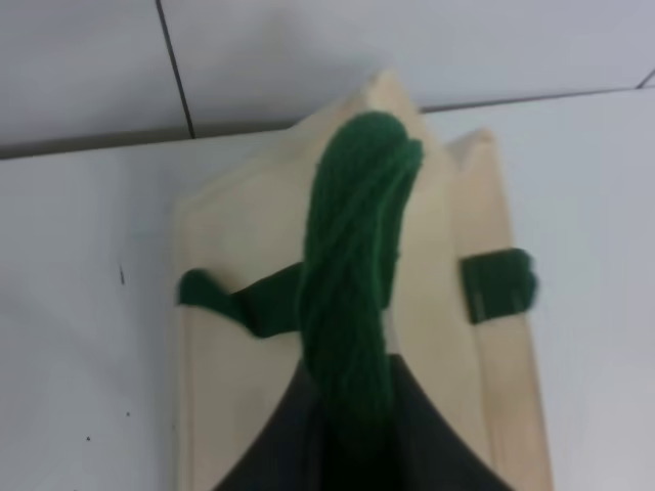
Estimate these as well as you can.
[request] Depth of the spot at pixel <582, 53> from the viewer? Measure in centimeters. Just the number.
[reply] 49.7
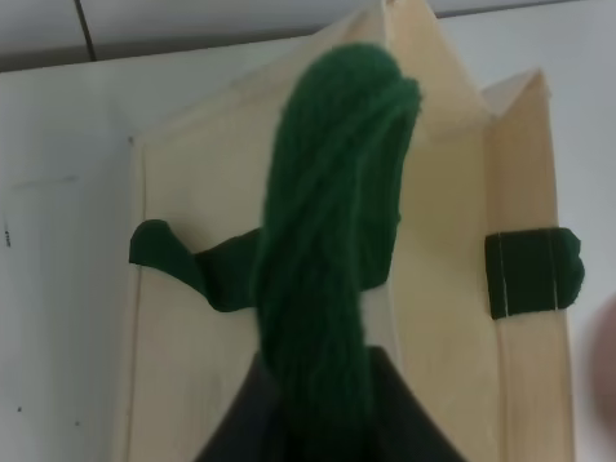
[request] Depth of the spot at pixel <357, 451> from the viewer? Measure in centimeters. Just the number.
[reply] 9.5
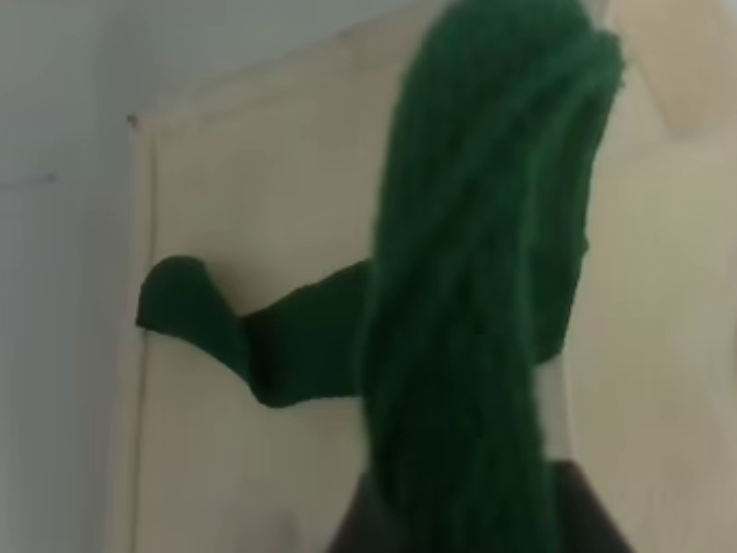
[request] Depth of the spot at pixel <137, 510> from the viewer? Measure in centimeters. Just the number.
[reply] 46.1
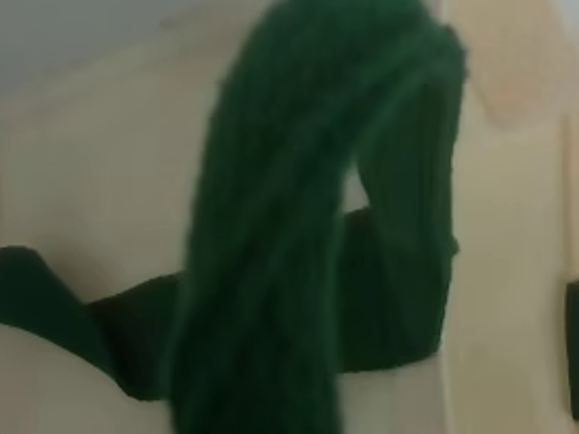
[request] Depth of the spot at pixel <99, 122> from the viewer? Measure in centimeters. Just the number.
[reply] 43.9
